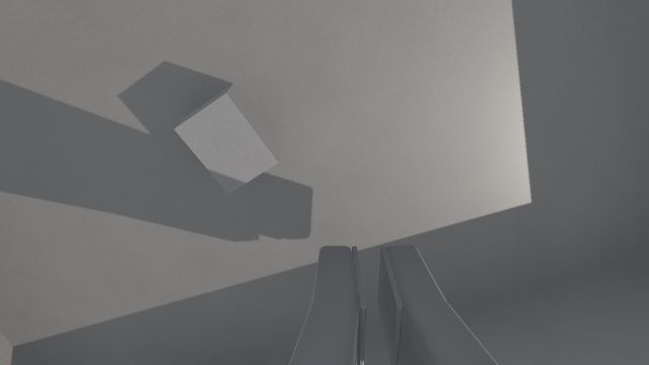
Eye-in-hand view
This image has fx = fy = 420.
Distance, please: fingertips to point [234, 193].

About 2.0 inches.

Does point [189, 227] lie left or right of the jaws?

Left.

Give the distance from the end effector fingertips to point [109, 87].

About 3.8 inches.

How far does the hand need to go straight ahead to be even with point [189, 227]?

About 0.8 inches.

